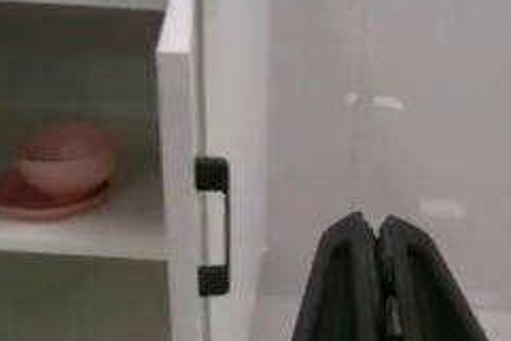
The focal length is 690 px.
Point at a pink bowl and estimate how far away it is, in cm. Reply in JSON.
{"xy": [56, 164], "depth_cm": 89.4}
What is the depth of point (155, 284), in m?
1.216
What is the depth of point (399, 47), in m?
1.298
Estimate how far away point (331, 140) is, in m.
1.393
